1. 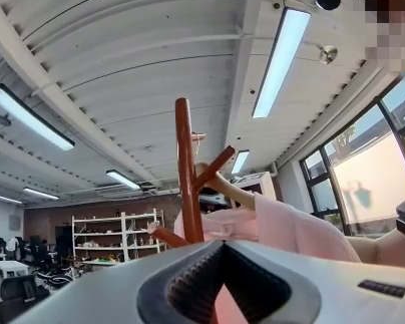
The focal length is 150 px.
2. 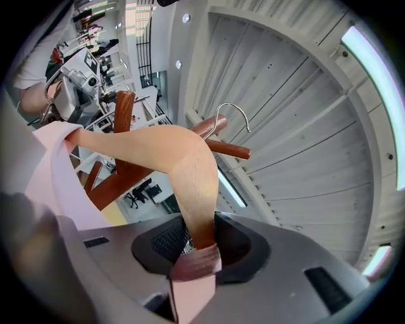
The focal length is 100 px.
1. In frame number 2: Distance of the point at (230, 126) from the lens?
Approximately 1.57 m
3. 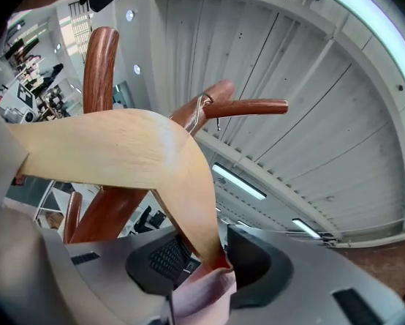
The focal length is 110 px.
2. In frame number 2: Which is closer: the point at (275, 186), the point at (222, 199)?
The point at (275, 186)
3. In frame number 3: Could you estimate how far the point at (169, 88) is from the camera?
Approximately 1.67 m
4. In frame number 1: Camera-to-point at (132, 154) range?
Approximately 2.93 m
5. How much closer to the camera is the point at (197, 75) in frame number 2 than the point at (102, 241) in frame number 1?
2.55 m
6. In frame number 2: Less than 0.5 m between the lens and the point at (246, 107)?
No
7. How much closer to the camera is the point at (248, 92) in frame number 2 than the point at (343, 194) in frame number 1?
1.33 m
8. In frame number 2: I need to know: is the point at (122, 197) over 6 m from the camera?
No
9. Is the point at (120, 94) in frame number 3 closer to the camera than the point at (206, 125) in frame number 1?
No
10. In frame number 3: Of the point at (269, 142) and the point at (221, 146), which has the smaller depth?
The point at (269, 142)
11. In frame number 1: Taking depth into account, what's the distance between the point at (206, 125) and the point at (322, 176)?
Approximately 2.95 m
